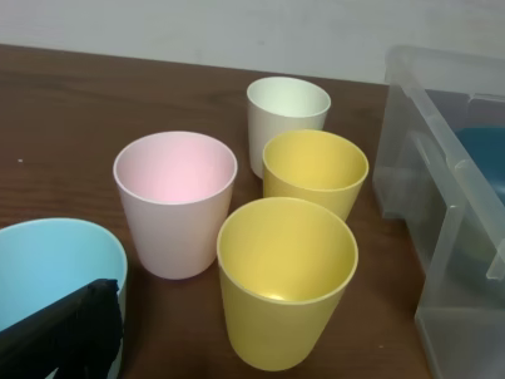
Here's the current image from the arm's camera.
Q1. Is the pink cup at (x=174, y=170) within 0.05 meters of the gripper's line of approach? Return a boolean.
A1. False

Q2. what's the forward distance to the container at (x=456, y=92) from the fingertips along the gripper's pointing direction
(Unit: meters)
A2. The container at (x=456, y=92): 0.305 meters.

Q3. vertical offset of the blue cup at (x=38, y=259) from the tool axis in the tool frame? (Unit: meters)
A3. The gripper's vertical error to the blue cup at (x=38, y=259), expressed in its own frame, is 0.068 meters down.

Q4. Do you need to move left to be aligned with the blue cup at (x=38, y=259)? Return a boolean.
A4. True

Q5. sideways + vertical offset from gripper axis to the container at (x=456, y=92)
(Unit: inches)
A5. To center the container at (x=456, y=92) on the tool axis, the gripper moves 5.6 inches right and 1.8 inches down.

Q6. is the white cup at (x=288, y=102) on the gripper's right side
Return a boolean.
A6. False

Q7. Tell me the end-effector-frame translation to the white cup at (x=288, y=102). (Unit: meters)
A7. You'd move 0.018 meters left, 0.055 meters down and 0.301 meters forward.

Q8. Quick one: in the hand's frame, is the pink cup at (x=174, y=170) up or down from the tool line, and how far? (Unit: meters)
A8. The TCP, moving up or down in the end effector's frame to center on the pink cup at (x=174, y=170), needs to go 0.068 meters down.

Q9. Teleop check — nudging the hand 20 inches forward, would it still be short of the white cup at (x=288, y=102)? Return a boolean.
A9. False

